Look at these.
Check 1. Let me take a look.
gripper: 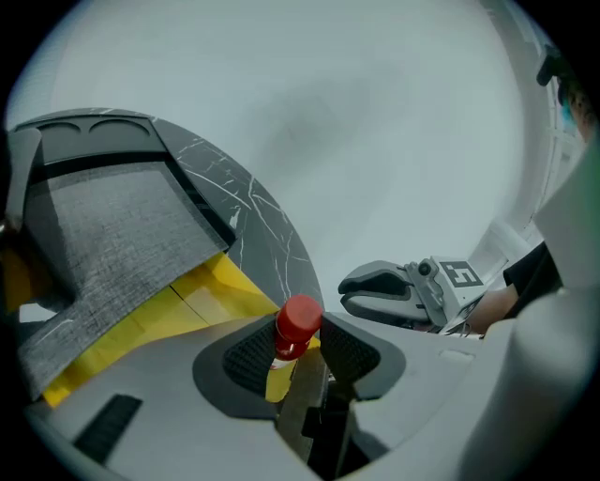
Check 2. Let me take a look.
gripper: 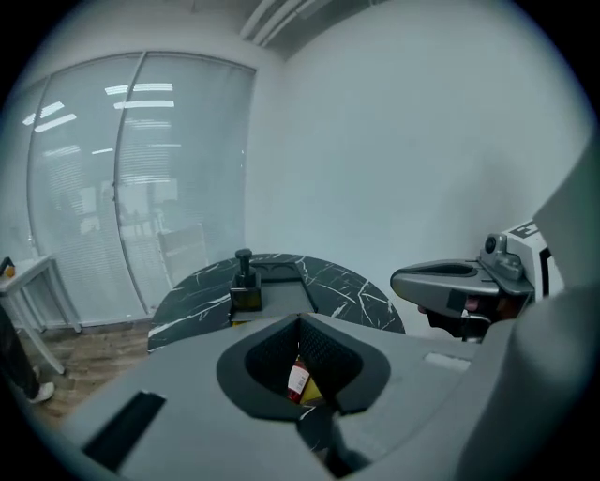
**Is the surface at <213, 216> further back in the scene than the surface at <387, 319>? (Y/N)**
Y

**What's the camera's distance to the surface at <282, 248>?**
roughly 48.7 in

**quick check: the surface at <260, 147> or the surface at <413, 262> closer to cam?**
the surface at <413, 262>

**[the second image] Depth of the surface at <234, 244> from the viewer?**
roughly 52.2 in

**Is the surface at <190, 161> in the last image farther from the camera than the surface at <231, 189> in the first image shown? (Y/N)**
Y

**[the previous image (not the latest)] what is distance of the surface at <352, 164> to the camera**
roughly 20.1 in

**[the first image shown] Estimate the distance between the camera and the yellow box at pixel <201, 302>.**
roughly 5.1 in

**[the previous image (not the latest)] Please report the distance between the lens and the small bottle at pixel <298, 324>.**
roughly 3.8 in

